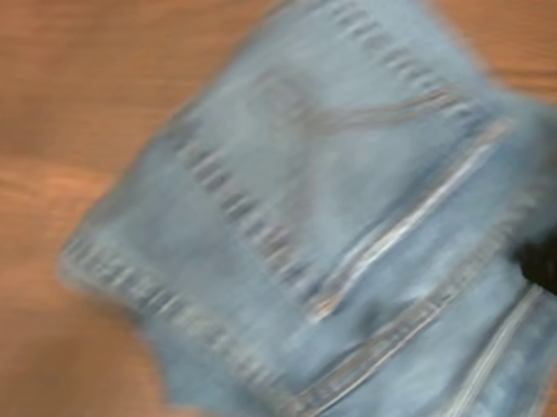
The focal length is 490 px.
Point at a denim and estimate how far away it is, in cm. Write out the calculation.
Pixel: (303, 236)
Edge pixels: (179, 112), (545, 393)
Size in pixels = √((545 − 179)² + (393 − 112)²) = 461 px
Physical size ≈ 27.4 cm
Depth = focal length × physical size ÷ size in pixels = 490 × 27.4 ÷ 461 = 29.1 cm
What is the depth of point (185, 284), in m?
0.26
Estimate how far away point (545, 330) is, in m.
0.30
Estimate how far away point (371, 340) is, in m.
0.28
